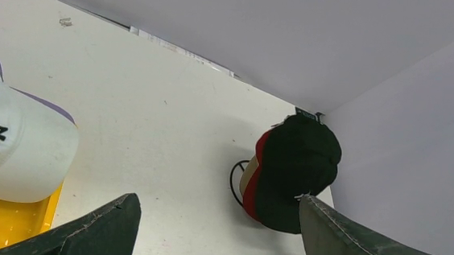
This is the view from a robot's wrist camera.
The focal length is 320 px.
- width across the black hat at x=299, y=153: 160 mm.
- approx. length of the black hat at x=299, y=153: 248 mm.
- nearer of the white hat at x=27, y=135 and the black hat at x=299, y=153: The white hat.
